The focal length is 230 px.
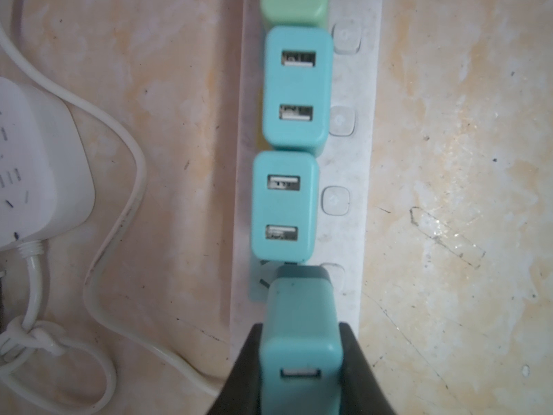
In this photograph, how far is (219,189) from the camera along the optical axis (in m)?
0.17

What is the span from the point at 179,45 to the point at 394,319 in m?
0.24

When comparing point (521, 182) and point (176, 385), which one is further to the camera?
point (176, 385)

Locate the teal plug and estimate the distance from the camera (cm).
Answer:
[299, 312], 7.9 cm

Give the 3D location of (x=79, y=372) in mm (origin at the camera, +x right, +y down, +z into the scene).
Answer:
(-155, 123, 206)

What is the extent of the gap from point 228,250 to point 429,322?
0.15 meters

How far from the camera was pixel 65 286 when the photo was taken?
20.3 centimetres

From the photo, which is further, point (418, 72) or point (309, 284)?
point (418, 72)

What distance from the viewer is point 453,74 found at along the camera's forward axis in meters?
0.14

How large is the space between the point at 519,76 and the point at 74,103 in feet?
1.01

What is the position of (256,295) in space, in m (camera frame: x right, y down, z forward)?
(-0.011, 0.049, 0.142)

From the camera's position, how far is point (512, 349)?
0.14 m

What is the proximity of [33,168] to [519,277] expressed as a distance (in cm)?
32.3

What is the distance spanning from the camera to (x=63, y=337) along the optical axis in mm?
196

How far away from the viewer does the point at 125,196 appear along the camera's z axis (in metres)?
0.19

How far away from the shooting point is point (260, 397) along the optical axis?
7.3 centimetres

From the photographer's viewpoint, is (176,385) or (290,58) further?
(176,385)

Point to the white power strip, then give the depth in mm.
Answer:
[352,230], 129 mm

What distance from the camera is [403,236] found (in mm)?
152
